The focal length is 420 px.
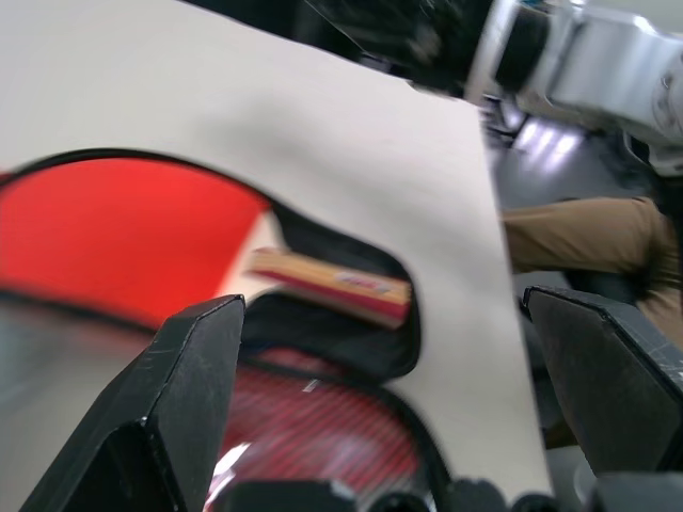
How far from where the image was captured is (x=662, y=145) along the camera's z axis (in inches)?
9.03

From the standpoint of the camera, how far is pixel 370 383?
8.71 inches

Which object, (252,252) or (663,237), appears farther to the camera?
(663,237)

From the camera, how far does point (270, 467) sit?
7.06 inches

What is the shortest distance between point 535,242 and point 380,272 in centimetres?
69.3

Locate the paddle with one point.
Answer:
(117,245)

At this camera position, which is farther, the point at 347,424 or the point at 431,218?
the point at 431,218

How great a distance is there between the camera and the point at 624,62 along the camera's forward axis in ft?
0.673

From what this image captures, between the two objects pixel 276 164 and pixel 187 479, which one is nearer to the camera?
pixel 187 479

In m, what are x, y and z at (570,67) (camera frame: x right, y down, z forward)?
(0.121, -0.104, 0.215)

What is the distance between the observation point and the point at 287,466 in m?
0.181

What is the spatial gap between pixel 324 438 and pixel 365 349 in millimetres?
57

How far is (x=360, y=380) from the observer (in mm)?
220

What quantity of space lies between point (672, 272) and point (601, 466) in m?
0.930

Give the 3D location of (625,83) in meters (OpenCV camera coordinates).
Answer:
(0.147, -0.093, 0.208)

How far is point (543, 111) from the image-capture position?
0.241 meters

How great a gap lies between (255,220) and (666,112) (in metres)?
0.241

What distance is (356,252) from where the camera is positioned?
289mm
